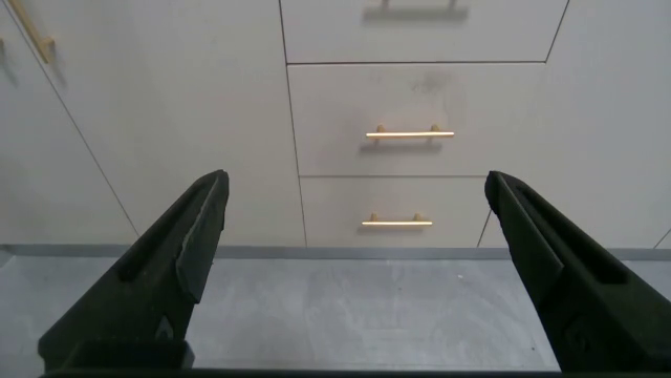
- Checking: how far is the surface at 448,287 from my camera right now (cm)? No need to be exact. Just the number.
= 80
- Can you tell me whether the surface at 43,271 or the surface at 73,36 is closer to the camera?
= surface at 73,36
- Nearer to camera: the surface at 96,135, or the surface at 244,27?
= surface at 244,27
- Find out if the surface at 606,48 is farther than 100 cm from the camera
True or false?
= False
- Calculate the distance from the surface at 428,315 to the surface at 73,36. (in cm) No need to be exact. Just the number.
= 83
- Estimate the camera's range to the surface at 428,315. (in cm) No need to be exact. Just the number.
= 75
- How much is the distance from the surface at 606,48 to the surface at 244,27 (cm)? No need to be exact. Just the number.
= 57
